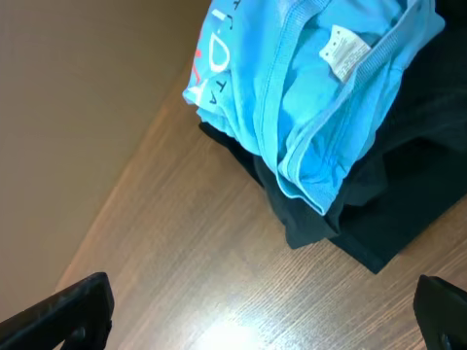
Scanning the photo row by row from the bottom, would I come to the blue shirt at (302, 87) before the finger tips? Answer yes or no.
No.
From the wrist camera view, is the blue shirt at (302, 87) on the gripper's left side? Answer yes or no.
no
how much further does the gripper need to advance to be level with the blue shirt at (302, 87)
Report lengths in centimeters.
Close to 16.4 centimeters.
